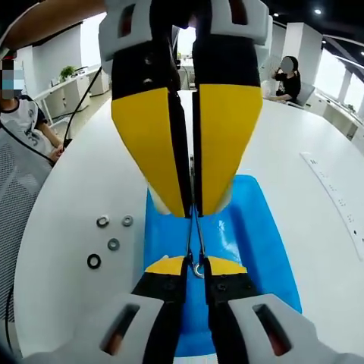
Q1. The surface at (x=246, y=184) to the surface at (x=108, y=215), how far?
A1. 0.179 m

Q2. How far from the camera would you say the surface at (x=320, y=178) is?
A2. 0.253 m

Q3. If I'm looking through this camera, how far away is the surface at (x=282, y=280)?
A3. 0.100 m

